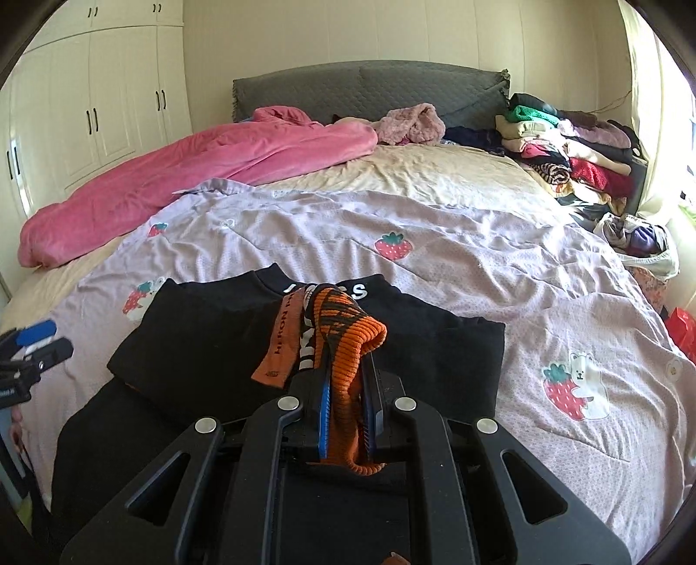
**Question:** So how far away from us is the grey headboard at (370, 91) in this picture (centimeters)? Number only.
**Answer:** 152.2

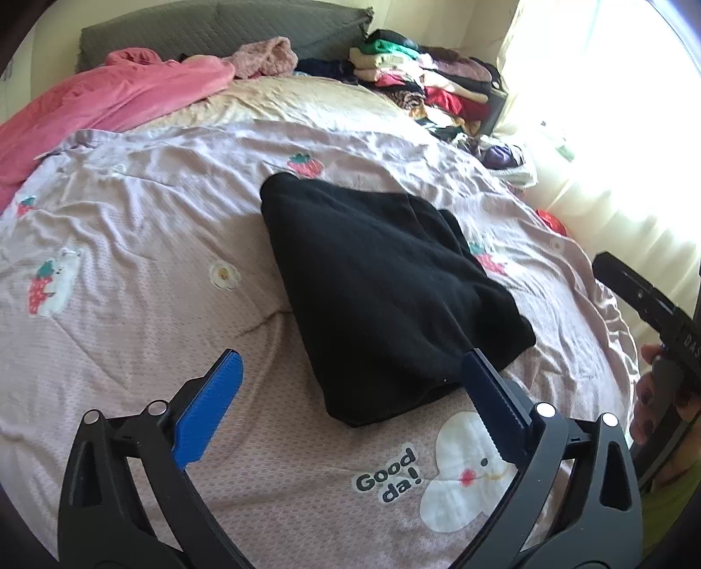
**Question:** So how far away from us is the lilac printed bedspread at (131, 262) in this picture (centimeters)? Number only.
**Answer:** 20.2

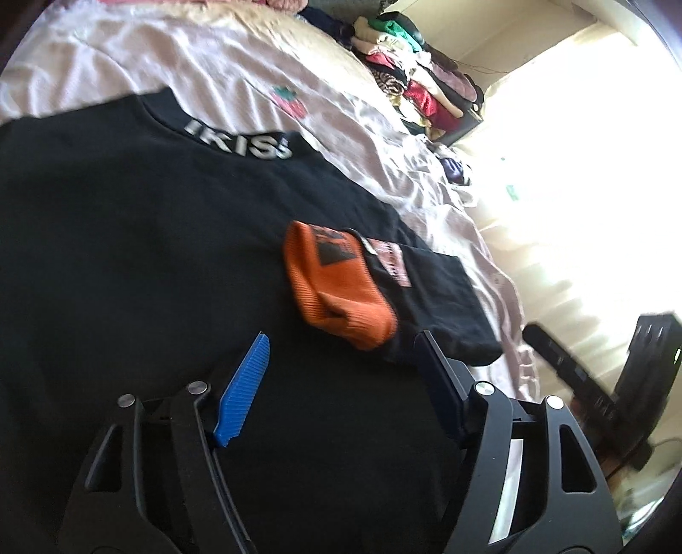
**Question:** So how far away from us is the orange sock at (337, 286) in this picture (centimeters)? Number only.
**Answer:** 16.2

